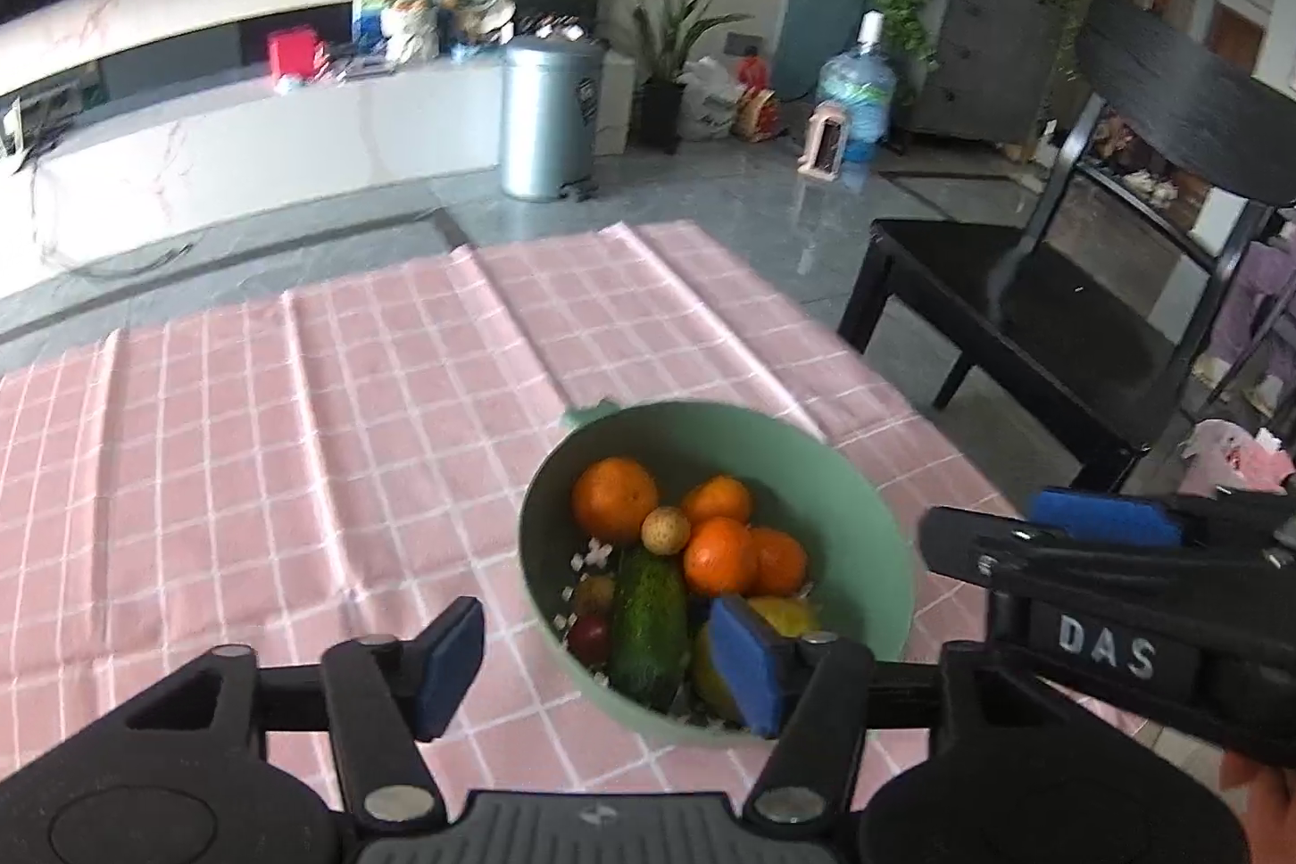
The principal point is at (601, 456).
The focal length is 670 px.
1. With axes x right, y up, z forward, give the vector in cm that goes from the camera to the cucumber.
(2.5, -6.8, 30.7)
